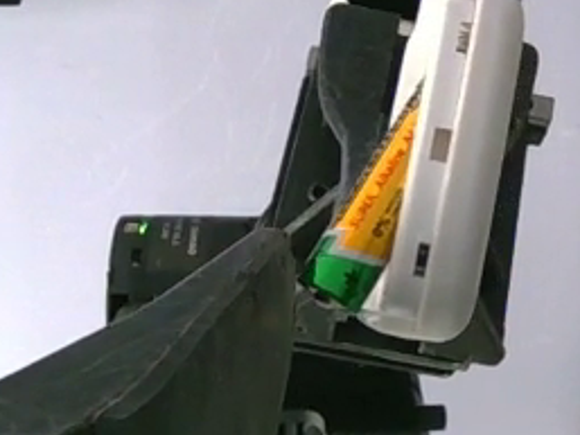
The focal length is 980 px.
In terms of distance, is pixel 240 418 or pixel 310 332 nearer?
pixel 240 418

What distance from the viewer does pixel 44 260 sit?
2.682 ft

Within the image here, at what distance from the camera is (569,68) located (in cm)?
80.3

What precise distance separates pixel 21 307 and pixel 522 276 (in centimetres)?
40.2

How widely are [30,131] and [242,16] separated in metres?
0.187

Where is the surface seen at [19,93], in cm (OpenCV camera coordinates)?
(-20.5, -9.9, 81.2)

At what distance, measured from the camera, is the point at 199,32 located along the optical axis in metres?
0.810

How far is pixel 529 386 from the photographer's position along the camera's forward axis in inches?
32.51

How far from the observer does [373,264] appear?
0.139 meters

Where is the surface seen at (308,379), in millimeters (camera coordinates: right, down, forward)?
(9, 61, 379)

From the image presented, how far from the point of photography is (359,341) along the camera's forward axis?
26.2 cm

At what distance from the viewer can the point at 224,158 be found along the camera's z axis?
2.669 ft

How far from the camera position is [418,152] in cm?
13.6

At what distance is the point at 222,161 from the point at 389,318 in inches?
26.82

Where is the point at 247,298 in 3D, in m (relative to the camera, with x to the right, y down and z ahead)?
(-0.005, 0.010, 0.123)

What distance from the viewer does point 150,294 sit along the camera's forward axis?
0.351m

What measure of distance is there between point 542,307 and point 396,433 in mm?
484

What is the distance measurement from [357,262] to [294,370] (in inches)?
9.62

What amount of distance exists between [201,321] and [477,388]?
747mm
